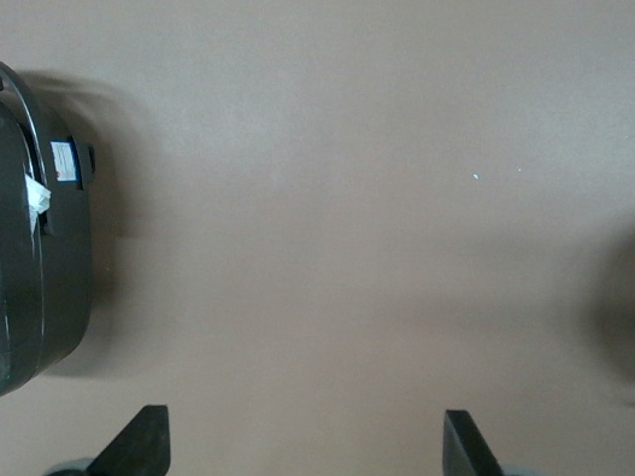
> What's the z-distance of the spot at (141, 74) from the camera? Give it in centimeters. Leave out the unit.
61.4
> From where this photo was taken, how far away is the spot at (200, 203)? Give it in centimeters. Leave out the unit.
63.1
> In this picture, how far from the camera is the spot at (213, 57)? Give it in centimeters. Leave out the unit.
60.4
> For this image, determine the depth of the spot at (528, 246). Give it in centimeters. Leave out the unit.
60.1
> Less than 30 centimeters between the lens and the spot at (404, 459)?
no
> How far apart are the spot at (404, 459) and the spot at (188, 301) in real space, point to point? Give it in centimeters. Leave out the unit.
38.2
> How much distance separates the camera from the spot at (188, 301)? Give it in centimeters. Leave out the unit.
65.1
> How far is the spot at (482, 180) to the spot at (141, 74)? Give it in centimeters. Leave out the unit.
45.8
